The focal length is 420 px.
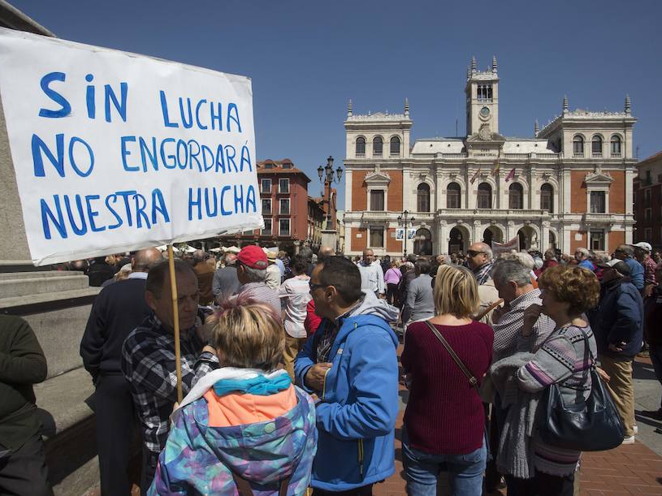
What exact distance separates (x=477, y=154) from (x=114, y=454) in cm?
4587

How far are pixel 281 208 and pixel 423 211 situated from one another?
15564 millimetres

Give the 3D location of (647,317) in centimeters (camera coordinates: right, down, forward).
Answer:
(376, 82, 495)

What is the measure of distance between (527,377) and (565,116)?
50.2 m

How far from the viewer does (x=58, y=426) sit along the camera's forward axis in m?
2.58

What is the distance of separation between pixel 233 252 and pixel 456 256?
9.86 m

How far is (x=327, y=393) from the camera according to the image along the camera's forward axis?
1.93m

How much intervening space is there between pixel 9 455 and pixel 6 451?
0.14 feet

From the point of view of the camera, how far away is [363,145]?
4452cm

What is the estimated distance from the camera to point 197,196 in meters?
2.18

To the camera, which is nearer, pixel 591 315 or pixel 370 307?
pixel 370 307

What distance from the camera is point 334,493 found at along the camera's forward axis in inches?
78.4

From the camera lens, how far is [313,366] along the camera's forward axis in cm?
200

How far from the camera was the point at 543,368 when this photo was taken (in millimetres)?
2241

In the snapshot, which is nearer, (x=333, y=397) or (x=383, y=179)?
(x=333, y=397)

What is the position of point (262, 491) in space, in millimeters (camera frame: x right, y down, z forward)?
(-245, 877, 1507)

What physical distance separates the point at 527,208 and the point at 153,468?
4677 cm

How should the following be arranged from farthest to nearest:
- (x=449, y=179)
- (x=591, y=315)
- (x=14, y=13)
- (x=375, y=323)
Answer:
(x=449, y=179) → (x=591, y=315) → (x=14, y=13) → (x=375, y=323)

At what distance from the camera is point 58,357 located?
10.7 ft

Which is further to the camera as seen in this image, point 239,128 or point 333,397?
point 239,128

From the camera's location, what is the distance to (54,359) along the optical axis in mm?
3235

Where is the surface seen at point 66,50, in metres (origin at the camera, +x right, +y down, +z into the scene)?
(-1.09, -0.82, 1.73)

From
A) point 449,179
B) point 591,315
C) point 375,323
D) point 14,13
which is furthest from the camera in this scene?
point 449,179
